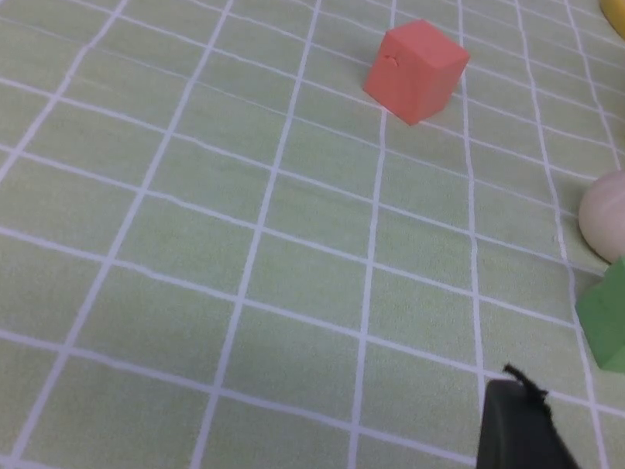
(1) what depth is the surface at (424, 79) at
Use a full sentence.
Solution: Looking through the camera, the surface at (424, 79) is about 35.1 cm away.
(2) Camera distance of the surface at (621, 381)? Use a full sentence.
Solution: Seen from the camera, the surface at (621, 381) lies at a depth of 28.5 cm.
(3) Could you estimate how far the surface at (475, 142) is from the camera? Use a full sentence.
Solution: The distance between the camera and the surface at (475, 142) comes out to 37.8 cm.
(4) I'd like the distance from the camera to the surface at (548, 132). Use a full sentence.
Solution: The depth of the surface at (548, 132) is 40.8 cm.
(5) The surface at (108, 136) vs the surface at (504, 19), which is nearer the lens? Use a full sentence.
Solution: Looking at the surface at (108, 136) and the surface at (504, 19), what sits nearer the lens is the surface at (108, 136).
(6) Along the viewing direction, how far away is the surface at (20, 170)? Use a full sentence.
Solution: Looking through the camera, the surface at (20, 170) is about 26.4 cm away.
